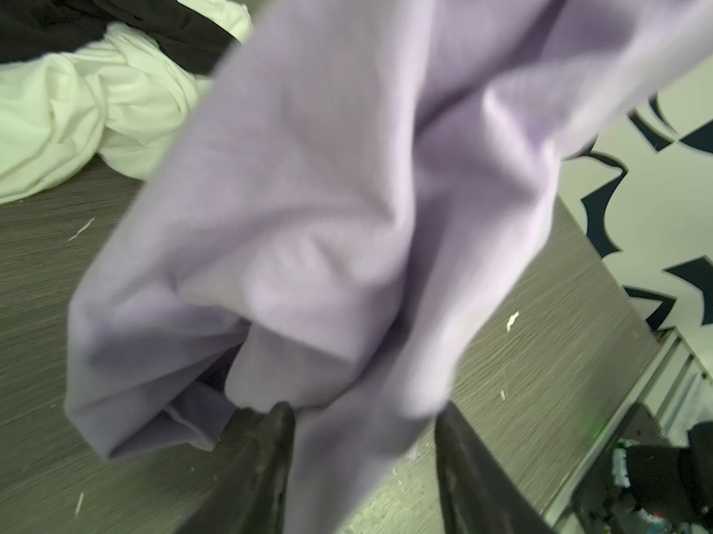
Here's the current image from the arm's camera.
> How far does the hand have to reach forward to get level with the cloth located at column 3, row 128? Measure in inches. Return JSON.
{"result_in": 6}
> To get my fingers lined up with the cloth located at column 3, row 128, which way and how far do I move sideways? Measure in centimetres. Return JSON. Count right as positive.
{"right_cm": -23}
